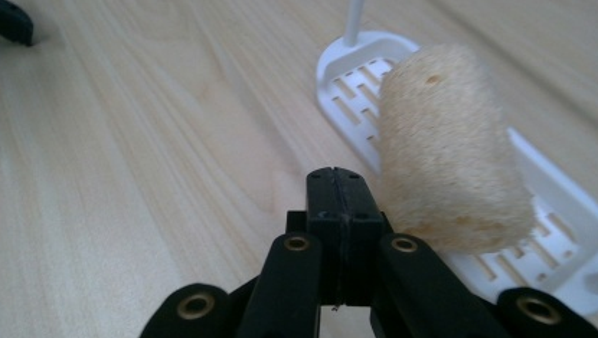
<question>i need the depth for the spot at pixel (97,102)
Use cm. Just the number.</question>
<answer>17.9</answer>
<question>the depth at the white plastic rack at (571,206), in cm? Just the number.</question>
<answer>13.9</answer>
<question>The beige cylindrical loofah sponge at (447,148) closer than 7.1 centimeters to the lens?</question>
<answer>No</answer>
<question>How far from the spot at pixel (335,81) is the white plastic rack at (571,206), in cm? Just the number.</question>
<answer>13.0</answer>
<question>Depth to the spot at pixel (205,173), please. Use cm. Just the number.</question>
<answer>15.8</answer>
